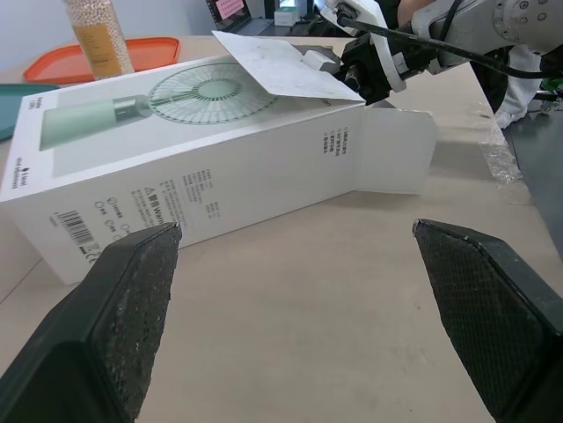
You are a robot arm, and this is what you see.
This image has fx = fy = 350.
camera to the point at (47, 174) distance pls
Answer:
Looks like 207 millimetres.
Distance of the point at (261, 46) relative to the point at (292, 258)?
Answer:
198 millimetres
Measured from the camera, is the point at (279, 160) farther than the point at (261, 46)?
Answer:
no
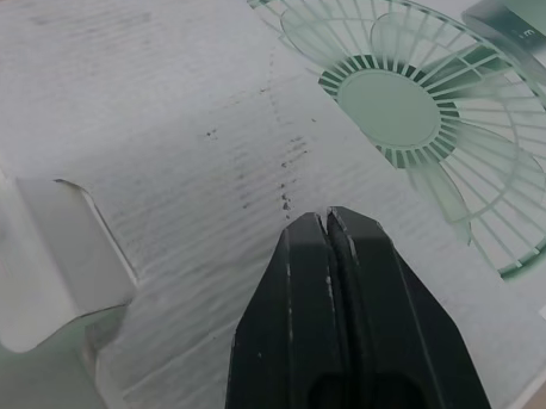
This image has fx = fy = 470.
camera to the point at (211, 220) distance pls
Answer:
Looks like 101 millimetres.
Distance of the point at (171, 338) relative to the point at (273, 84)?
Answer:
70 millimetres
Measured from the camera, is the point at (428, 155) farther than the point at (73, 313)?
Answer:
yes
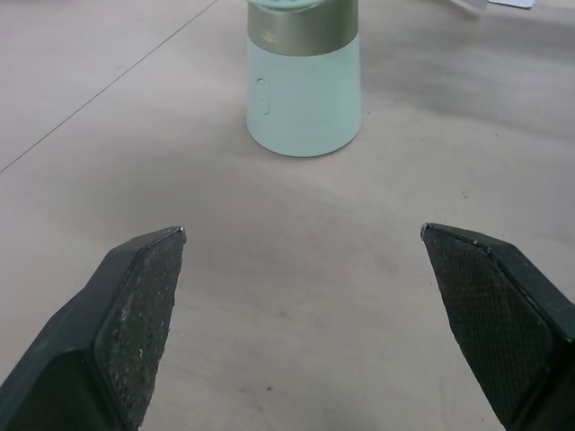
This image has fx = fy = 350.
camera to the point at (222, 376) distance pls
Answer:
Looks like 146 millimetres.
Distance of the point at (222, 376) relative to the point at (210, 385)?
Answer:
6 millimetres
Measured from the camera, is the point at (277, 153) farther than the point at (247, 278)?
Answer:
yes
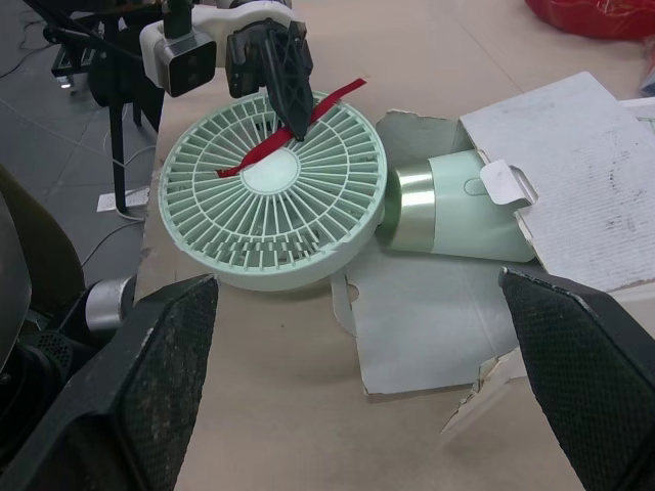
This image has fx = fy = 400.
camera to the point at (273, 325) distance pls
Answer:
Looks like 266 millimetres.
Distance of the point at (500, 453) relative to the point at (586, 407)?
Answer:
169 millimetres
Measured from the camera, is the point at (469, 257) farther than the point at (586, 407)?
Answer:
yes
